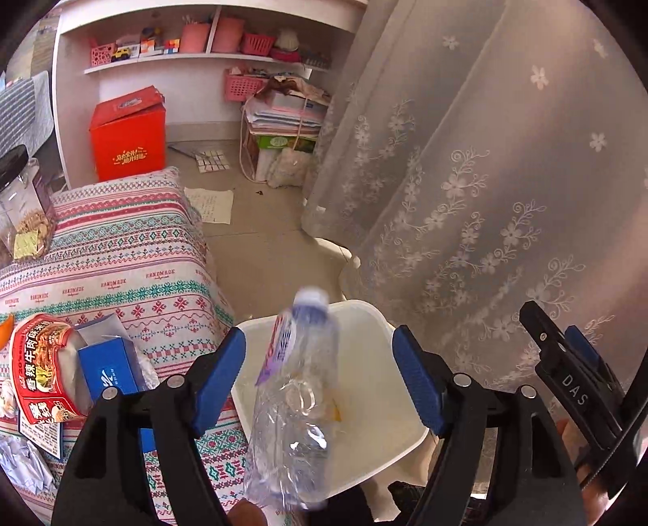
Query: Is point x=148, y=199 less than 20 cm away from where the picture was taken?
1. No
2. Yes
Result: 1
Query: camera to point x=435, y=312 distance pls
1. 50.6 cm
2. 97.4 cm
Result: 1
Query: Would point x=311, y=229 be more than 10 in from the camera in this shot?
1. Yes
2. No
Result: 1
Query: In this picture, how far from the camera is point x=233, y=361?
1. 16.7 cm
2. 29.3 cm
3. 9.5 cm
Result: 3
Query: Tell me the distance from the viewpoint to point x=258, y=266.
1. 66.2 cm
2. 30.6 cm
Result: 1
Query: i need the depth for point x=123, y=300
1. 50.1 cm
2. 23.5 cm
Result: 2
